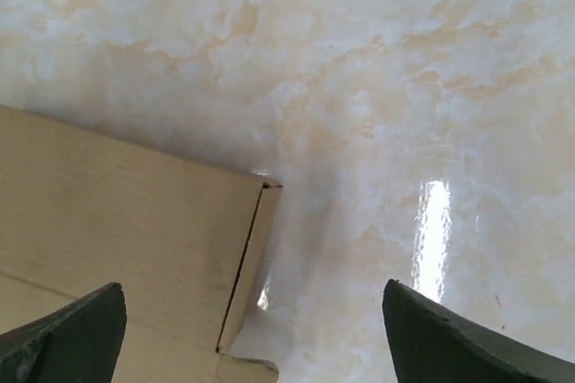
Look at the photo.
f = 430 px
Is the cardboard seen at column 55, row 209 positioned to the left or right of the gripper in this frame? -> Left, as far as I can tell.
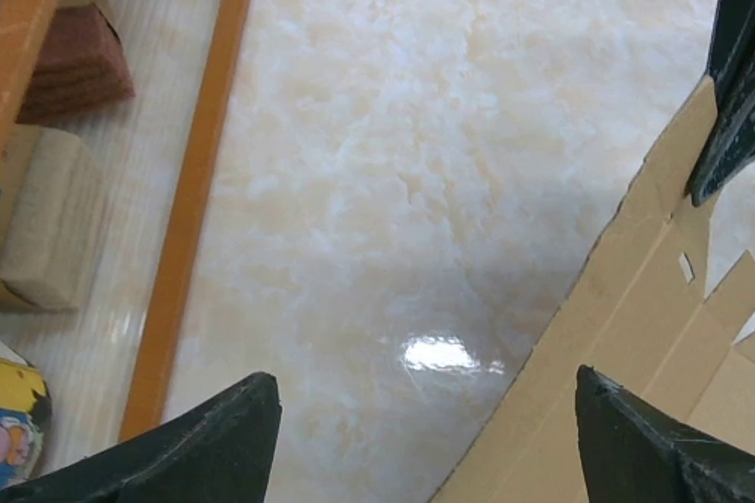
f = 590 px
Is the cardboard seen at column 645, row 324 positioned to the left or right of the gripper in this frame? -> Right, as far as I can tell.
